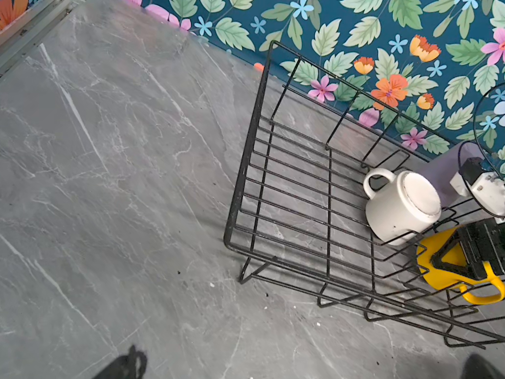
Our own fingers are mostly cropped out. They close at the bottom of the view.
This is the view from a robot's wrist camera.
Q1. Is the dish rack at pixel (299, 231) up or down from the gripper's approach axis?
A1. Down

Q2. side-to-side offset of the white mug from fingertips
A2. Right by 14.8 cm

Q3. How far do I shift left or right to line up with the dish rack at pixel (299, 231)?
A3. Right by 0.1 cm

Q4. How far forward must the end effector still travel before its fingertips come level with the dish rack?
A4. 33.8 cm

